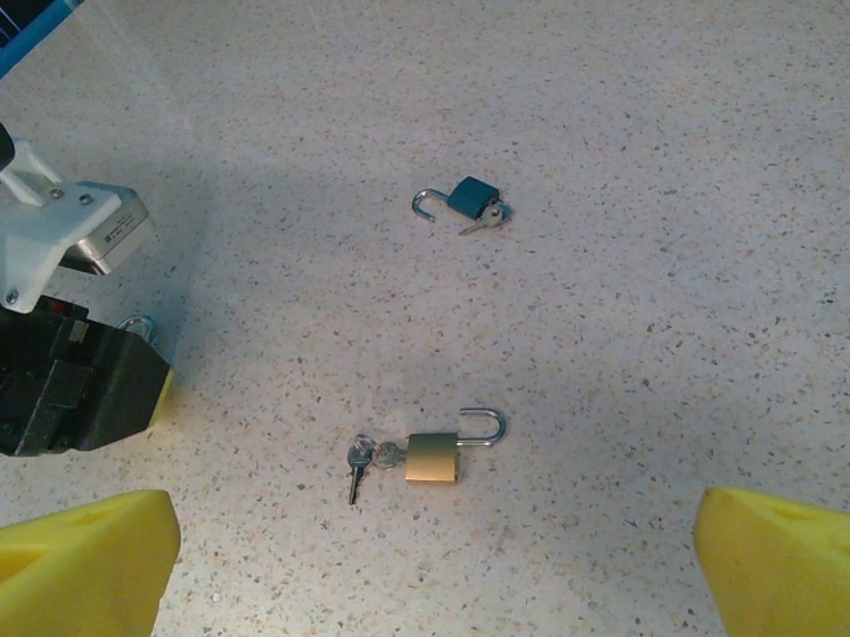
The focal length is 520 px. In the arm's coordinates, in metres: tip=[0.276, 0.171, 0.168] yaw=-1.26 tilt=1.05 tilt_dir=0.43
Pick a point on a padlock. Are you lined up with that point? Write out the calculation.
Padlock: at (432, 451)
Spot straight below the gripper: (505, 599)
Error right in the picture ≈ -0.028 m
Error up in the picture ≈ 0.063 m
Picture right, in the arm's axes = (cos(yaw), sin(yaw)) = (cos(-1.26), sin(-1.26)) = (0.306, -0.952)
Picture up, in the arm's axes = (-sin(yaw), cos(yaw)) = (0.952, 0.306)
Move = error right × picture right + error up × picture up = -0.028 × (0.306, -0.952) + 0.063 × (0.952, 0.306) = (0.051, 0.046) m
New position = tip + move = (0.276, 0.171) + (0.051, 0.046) = (0.327, 0.217) m
Distance to move = √(0.051² + 0.046²) = 0.069 m
Lined up (within 0.02 m)? 0.069 ≥ 0.02, so no
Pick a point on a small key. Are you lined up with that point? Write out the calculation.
Small key: at (361, 450)
Spot straight below the gripper: (505, 599)
Error right in the picture ≈ -0.067 m
Error up in the picture ≈ 0.069 m
Picture right, in the arm's axes = (cos(yaw), sin(yaw)) = (cos(-1.26), sin(-1.26)) = (0.306, -0.952)
Picture up, in the arm's axes = (-sin(yaw), cos(yaw)) = (0.952, 0.306)
Move = error right × picture right + error up × picture up = -0.067 × (0.306, -0.952) + 0.069 × (0.952, 0.306) = (0.045, 0.085) m
New position = tip + move = (0.276, 0.171) + (0.045, 0.085) = (0.321, 0.256) m
Distance to move = √(0.045² + 0.085²) = 0.096 m
Lined up (within 0.02 m)? 0.096 ≥ 0.02, so no
